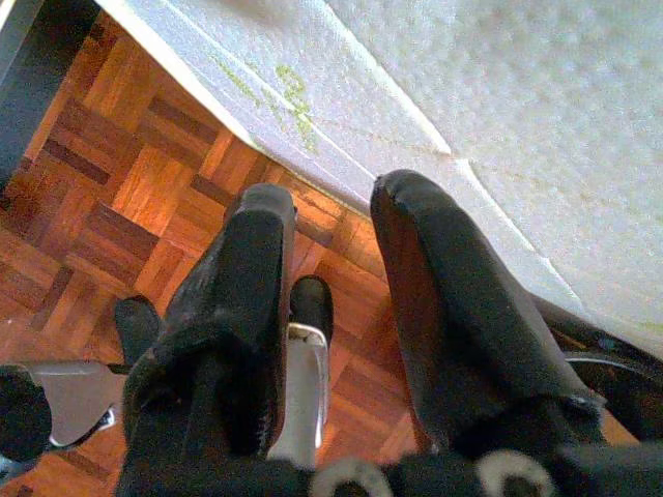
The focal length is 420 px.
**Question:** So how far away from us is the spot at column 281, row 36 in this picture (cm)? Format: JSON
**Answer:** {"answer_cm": 16.2}

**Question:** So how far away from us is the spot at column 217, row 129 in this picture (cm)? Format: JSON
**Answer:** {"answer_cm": 71.9}

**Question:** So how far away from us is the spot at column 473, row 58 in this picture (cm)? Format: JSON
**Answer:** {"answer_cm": 10.4}

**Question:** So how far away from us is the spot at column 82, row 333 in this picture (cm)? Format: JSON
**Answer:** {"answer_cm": 75.0}

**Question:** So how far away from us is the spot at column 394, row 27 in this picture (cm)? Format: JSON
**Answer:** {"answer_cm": 11.3}

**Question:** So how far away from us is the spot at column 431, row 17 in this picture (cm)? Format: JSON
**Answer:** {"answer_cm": 10.0}

